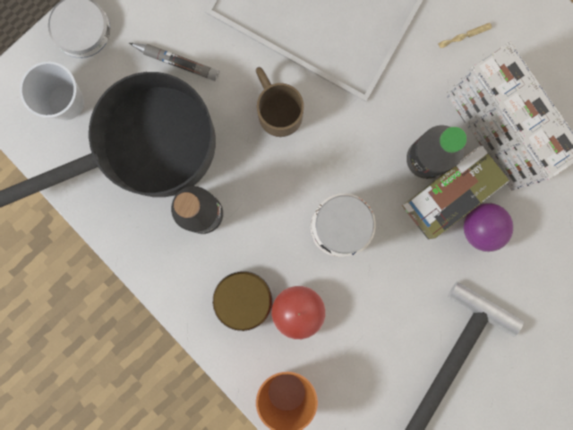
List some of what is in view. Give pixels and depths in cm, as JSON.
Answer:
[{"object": "mug", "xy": [278, 107], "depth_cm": 139.7}, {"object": "bottle", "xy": [197, 210], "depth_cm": 116.8}]

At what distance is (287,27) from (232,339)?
462 millimetres

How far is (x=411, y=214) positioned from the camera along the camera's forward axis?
1.366m

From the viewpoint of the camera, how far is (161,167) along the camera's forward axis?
1.393 meters

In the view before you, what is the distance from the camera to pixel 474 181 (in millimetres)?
1324

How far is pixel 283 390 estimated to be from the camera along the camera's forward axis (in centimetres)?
137.9

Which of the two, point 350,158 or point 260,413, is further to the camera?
point 350,158

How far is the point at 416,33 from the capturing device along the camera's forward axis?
140.6 cm

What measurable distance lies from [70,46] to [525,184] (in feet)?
2.201

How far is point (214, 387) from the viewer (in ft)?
7.256

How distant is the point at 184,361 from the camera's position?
7.265 feet

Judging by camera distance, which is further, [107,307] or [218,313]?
[107,307]

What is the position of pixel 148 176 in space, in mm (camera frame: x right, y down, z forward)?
(-201, -57, 1393)

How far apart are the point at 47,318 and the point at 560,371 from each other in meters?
1.266

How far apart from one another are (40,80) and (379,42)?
0.489 m

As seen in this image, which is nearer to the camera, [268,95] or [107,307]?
[268,95]

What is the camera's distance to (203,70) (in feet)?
4.549

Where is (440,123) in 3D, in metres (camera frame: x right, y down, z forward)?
(0.225, -0.134, 1.400)
